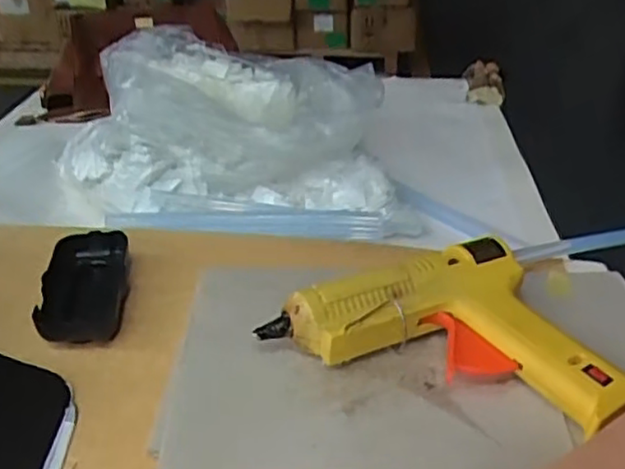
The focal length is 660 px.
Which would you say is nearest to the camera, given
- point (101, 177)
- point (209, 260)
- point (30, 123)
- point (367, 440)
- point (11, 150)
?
point (367, 440)

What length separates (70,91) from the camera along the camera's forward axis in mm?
951

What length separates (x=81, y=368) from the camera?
1.351 feet

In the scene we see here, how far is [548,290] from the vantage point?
48.1 cm

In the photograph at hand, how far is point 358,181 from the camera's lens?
69.2cm

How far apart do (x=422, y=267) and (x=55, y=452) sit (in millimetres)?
244

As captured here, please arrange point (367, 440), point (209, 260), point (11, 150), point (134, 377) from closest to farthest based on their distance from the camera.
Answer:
point (367, 440) < point (134, 377) < point (209, 260) < point (11, 150)

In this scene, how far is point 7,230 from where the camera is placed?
1.836ft

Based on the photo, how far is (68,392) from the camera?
389 millimetres

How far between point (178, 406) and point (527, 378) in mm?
203

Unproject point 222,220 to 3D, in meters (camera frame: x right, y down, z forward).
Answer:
(-0.088, -0.013, 0.646)

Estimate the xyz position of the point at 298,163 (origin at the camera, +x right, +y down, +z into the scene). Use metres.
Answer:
(-0.015, -0.072, 0.671)

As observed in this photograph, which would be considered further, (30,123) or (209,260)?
(30,123)

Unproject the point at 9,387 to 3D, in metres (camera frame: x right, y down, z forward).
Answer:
(-0.172, 0.087, 0.375)

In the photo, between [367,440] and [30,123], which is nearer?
[367,440]

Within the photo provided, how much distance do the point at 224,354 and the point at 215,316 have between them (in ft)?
0.111

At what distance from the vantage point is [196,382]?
389mm

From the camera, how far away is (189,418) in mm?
367

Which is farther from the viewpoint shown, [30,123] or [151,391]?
[30,123]

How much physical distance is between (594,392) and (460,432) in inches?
2.97

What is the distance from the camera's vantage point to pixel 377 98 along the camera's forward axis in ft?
2.363

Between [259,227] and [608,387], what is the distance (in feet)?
1.185

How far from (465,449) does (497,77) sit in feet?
2.733
